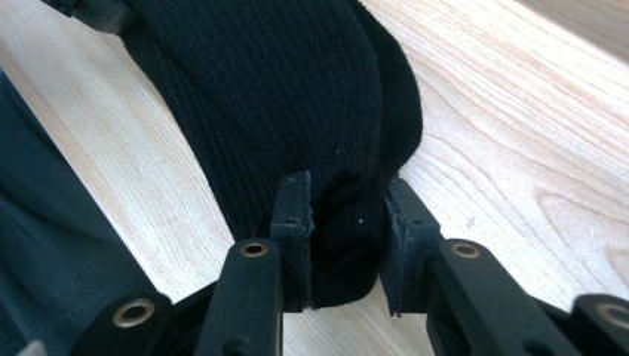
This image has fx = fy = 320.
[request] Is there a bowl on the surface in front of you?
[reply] No, there is no bowl in view.
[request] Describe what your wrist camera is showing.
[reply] Two dark gripper fingers are on either side of a black ribbed piece of fabric over a light wood-grain surface, with dark fabric also visible at the left edge.
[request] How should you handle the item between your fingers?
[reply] Grip it firmly enough that the soft fabric doesn't slip, and move it slowly so it doesn't snag.
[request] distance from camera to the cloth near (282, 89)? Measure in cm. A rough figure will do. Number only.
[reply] 10
